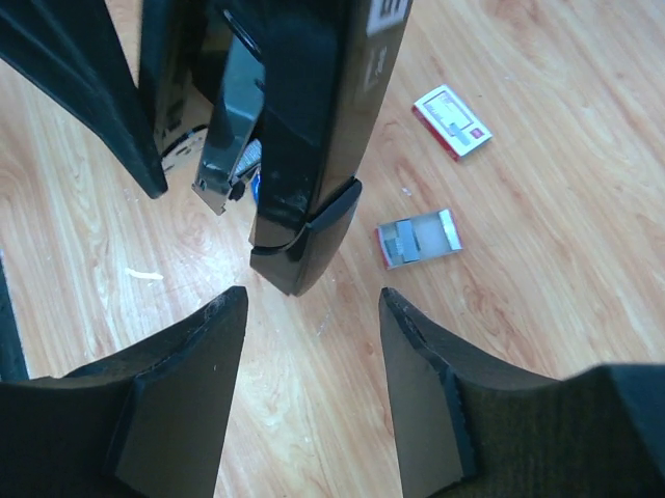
Input: How big is the sideways gap from the hand to the red-and-white box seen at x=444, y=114, and which way, in millimetres?
Output: It's 114 mm right.
Input: how far is the red-and-white box in front of gripper along the direction its pointing
In millimetres, please.
Output: I'd say 257 mm.
